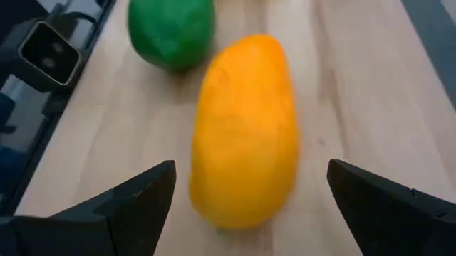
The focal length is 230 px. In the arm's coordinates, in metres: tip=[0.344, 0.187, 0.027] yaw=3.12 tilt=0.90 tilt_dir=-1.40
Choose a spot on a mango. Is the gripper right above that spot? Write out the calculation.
Mango: at (244, 131)
Where the gripper would land: (251, 168)
Offset right in the image ≈ 0.000 m
Offset up in the image ≈ 0.012 m
Image right, in the arm's axes = (cos(yaw), sin(yaw)) = (cos(3.12), sin(3.12)) = (-1.000, 0.022)
Image up, in the arm's axes = (-sin(yaw), cos(yaw)) = (-0.022, -1.000)
Move = offset right × image right + offset up × image up = 0.000 × (-1.000, 0.022) + 0.012 × (-0.022, -1.000) = (0.000, -0.012) m
New position = tip + move = (0.344, 0.187) + (0.000, -0.012) = (0.344, 0.175) m
Length of the move = √(0.000² + (-0.012)²) = 0.012 m
Lined up (within 0.02 m)? 0.012 < 0.02, so yes
